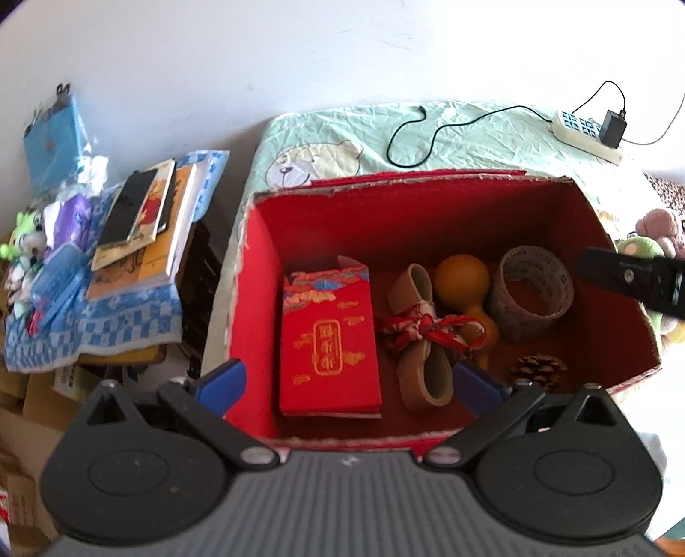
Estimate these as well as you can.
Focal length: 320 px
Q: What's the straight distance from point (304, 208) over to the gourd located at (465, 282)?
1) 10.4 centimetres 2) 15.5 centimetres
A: 2
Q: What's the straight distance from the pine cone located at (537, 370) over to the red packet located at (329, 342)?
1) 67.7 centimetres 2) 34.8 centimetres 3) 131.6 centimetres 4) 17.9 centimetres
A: 4
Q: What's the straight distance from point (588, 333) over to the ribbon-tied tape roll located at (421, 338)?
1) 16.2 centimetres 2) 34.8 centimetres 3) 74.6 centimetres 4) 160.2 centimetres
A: 1
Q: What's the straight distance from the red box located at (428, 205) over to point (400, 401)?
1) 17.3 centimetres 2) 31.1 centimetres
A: 1
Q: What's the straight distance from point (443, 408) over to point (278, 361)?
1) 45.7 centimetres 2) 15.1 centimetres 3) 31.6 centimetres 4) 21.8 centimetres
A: 2
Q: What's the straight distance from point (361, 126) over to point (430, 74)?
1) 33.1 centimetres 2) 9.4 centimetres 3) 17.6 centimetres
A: 3
